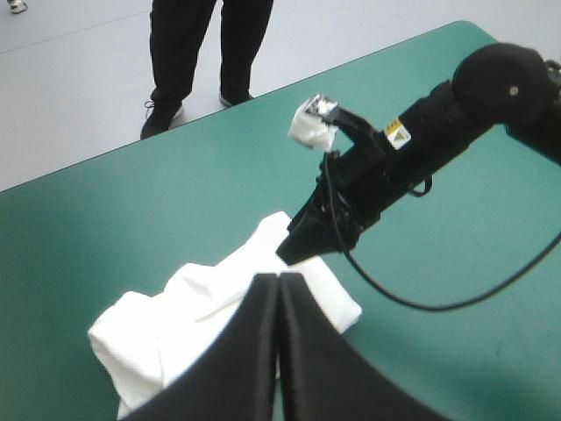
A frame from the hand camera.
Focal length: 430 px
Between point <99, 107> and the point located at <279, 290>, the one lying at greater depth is point <99, 107>.
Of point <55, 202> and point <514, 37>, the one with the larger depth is point <514, 37>.
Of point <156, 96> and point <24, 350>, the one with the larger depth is point <156, 96>.
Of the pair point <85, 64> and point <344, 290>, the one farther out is point <85, 64>.
